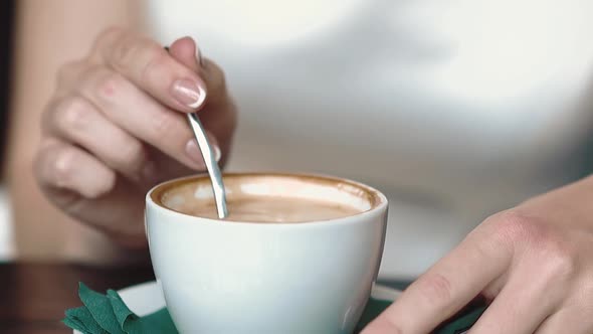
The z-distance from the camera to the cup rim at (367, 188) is 41.2 cm.
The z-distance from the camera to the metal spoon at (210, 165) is 43.2 cm.
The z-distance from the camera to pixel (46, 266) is 51.2 cm.
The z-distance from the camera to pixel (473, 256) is 36.5 cm.
